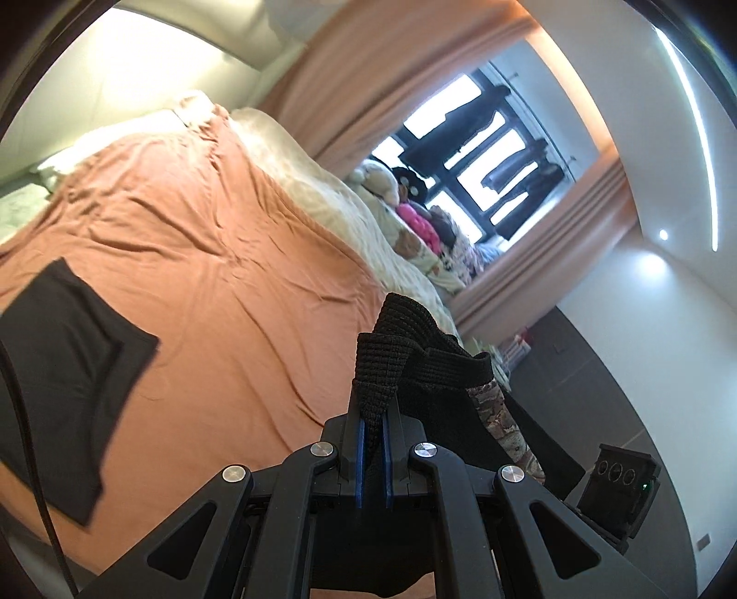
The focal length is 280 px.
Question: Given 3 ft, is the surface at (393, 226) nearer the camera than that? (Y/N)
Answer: N

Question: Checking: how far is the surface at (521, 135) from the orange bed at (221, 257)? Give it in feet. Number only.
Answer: 8.8

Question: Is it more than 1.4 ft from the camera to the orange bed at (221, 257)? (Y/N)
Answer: Y

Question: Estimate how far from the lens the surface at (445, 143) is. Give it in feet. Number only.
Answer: 5.3

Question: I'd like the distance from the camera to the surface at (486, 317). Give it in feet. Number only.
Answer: 6.3

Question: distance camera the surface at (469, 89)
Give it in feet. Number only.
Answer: 5.4

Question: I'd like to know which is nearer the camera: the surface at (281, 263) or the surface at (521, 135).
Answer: surface at (281, 263)

